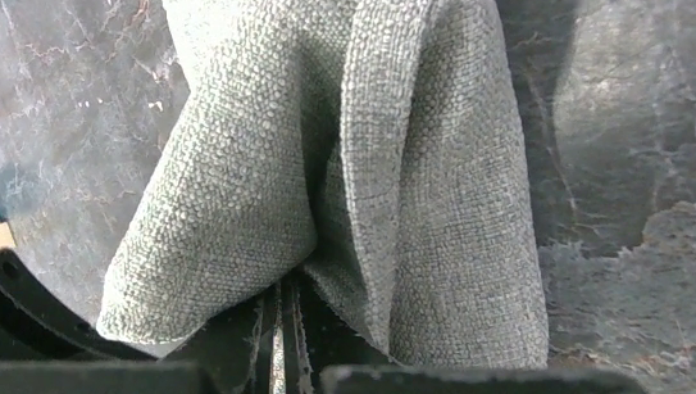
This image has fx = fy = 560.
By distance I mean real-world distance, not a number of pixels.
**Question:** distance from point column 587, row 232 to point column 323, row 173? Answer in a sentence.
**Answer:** Point column 587, row 232 and point column 323, row 173 are 49 millimetres apart.

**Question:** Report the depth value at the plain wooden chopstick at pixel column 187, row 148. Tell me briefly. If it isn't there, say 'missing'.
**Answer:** missing

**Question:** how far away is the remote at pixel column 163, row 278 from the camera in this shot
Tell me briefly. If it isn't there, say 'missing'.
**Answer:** missing

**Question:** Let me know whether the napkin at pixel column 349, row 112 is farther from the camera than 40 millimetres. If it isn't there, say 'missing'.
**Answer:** yes

